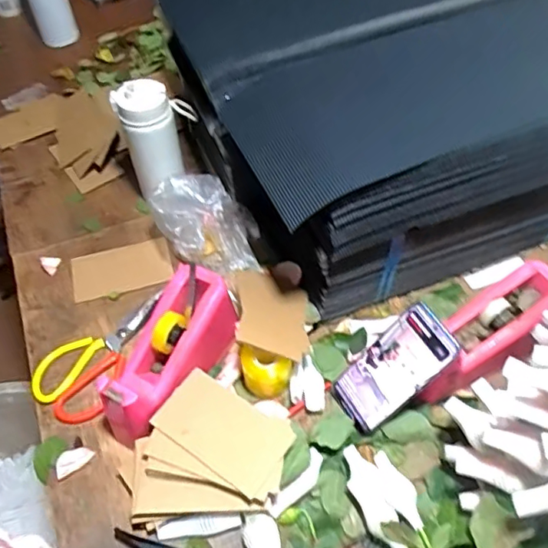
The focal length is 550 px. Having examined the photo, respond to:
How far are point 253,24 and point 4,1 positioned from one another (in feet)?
2.178

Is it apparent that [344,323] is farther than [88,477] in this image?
Yes

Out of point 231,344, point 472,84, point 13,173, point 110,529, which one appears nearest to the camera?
point 110,529

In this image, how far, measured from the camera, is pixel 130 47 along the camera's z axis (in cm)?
107.7

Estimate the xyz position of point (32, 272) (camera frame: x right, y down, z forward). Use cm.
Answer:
(-35.2, -0.2, 80.7)

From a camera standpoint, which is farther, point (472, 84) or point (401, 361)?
point (472, 84)

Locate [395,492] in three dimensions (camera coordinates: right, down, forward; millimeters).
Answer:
(127, 227, 576)

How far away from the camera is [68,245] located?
81.4cm

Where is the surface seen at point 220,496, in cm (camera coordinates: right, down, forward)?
(-5.4, 22.8, 56.5)

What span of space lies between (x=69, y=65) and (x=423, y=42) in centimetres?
71.4

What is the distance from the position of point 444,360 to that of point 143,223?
48.4cm

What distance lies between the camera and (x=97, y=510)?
0.602m

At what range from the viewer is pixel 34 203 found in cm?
90.1

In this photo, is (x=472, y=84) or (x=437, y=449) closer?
(x=437, y=449)

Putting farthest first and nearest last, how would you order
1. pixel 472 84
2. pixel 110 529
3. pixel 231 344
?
pixel 472 84 → pixel 231 344 → pixel 110 529

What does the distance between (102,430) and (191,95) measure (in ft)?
1.701

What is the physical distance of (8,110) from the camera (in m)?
1.020

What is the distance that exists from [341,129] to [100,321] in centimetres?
43.8

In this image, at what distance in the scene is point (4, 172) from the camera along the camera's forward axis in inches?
36.99

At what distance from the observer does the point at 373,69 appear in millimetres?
754

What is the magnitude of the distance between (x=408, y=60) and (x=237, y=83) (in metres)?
0.262

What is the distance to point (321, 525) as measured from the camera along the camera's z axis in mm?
583

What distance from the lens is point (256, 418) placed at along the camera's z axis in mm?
598
